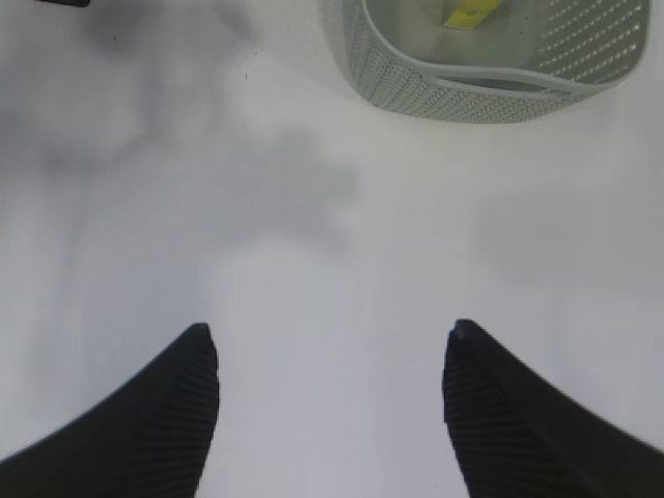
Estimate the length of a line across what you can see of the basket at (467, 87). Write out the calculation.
Actual span ≈ 16.7 cm
Opposite edges: (337, 61), (639, 61)
Span in the image = 639 - 337 = 302 px
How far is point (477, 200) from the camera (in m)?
0.327
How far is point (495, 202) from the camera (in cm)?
32.8
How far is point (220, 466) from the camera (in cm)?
28.2
